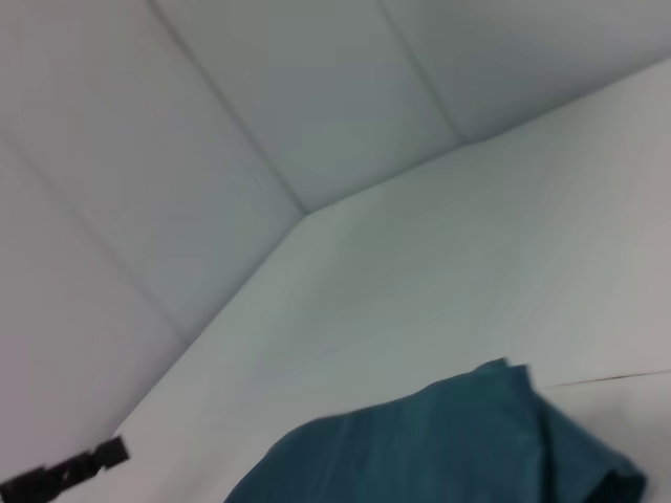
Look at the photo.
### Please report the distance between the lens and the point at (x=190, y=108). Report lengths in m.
1.140

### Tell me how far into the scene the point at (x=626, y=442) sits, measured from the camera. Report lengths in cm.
36.8

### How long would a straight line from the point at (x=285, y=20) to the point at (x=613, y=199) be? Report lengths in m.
0.637

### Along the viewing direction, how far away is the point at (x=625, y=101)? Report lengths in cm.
79.0

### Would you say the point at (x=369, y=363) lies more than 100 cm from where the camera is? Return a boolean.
false

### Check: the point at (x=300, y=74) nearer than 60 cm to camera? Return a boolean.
false

